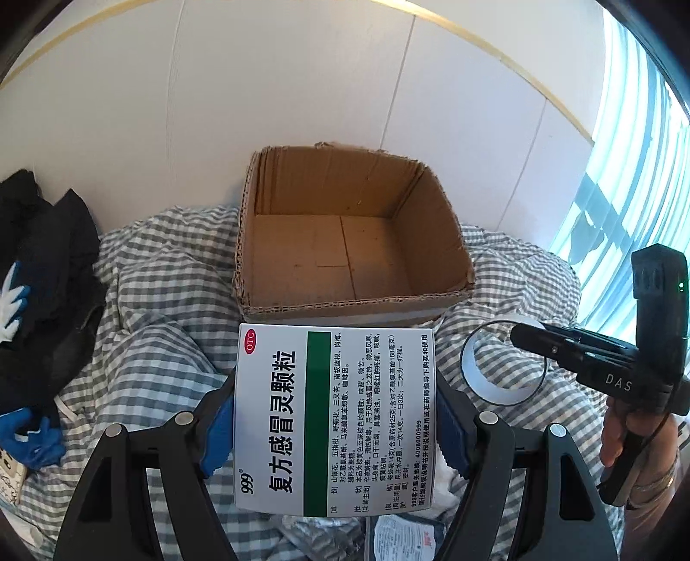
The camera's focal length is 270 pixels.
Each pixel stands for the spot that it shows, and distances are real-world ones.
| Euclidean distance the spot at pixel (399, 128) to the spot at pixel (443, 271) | 27.0 centimetres. |
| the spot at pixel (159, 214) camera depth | 34.7 centimetres. |
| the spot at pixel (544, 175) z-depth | 48.6 centimetres. |
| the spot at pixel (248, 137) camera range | 35.8 centimetres. |
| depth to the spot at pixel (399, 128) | 39.3 centimetres. |
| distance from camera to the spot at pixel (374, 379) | 9.3 centimetres. |
